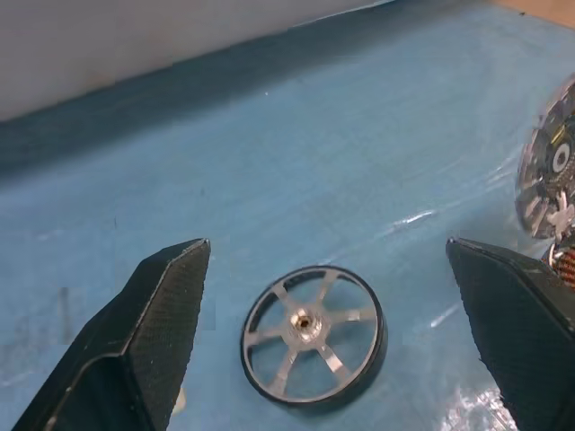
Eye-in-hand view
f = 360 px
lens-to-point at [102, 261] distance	27.8 cm
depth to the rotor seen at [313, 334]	19.6 cm
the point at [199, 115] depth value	38.8 cm
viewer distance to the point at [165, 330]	7.3 cm
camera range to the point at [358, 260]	24.5 cm
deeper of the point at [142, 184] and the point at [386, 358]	the point at [142, 184]
